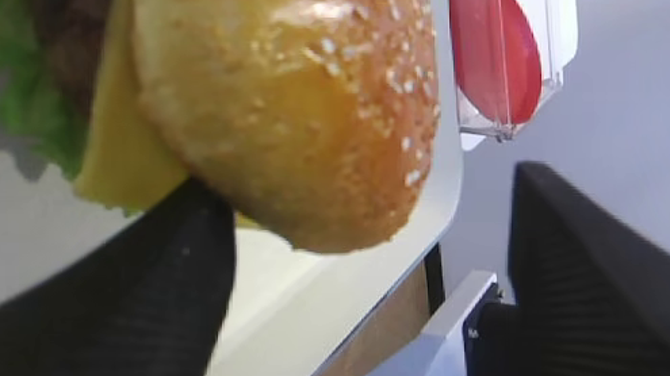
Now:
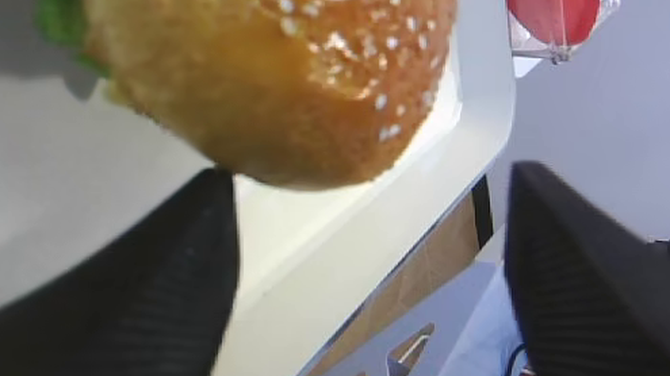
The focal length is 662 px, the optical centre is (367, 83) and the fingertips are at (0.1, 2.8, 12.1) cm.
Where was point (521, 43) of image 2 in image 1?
[469, 120]
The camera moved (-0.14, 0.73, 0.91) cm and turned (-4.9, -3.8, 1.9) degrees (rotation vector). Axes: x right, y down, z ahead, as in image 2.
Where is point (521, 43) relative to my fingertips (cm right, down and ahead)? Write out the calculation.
Same point in image 1: (469, 120)
Lens distortion: small
Without the rotation = (469, 120) rotated by (4.9, 3.8, -1.9) degrees = (515, 59)
Parallax in y = 59 - 43 = 16 px
Pixels from centre = 59 - 83 = -24 px
Depth = (focal length * move down - pixels from centre * move ahead) / parallax = (662 * 0.73 - (-24) * 0.91) / 16 = (483.26 - (-21.84)) / 16 = 505.1 / 16 = 31.6 cm
Right of the camera = (x - centre x) * depth / focal length = (521 - 367) * 31.6 / 662 = 7.4 cm
Down from the camera = (y - centre y) * depth / focal length = (43 - 83) * 31.6 / 662 = -1.9 cm
From the fingertips = (right, down, depth) - fingertips = (7.4, -1.9, 31.6) - (0.1, 2.8, 12.1) = (7.3, -4.7, 19.5) cm
Between the fingers? no
